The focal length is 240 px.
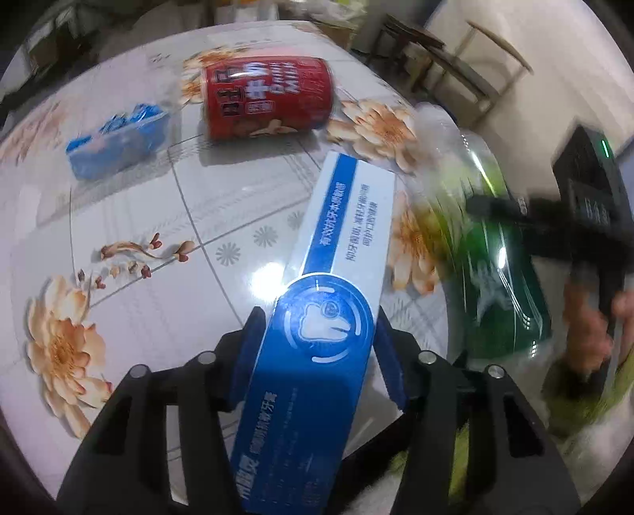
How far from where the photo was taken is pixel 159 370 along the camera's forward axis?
0.103 metres

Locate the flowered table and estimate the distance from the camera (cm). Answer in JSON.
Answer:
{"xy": [158, 297], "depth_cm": 11.9}

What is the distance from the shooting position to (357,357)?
3.72 inches

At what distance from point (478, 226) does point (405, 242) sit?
58 mm

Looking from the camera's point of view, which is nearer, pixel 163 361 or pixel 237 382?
pixel 237 382

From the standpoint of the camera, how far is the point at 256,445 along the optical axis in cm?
7.1

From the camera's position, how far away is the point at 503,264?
0.129m

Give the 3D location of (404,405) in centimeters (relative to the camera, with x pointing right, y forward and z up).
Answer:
(2.7, 6.2, -4.8)

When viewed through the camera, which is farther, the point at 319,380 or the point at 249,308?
the point at 249,308

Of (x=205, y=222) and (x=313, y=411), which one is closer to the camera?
(x=313, y=411)

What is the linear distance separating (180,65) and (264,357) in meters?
0.346

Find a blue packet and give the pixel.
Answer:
(114, 142)

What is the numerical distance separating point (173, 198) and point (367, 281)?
0.136 meters

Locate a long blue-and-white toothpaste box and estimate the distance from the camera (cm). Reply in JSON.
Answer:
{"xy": [353, 221], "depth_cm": 12.8}

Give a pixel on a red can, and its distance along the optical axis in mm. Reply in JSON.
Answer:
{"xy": [269, 99], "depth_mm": 131}

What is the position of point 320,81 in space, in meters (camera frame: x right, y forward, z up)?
(0.001, 0.138, 0.117)

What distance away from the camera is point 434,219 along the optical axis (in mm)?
185

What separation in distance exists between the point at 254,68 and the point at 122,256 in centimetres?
14.8

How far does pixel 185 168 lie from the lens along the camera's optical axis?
0.154 metres

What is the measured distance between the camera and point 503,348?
0.409 ft

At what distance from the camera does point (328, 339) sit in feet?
0.319
